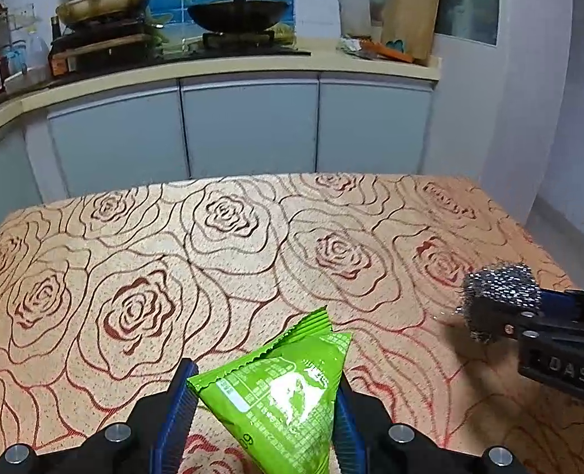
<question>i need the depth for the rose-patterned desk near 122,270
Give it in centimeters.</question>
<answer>27 cm</answer>
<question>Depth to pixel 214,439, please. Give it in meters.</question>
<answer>0.16 m</answer>
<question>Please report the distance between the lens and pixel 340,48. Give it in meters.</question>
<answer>1.21 m</answer>
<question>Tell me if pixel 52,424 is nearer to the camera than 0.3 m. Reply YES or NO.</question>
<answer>YES</answer>
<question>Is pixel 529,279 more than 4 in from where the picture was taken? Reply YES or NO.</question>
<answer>YES</answer>
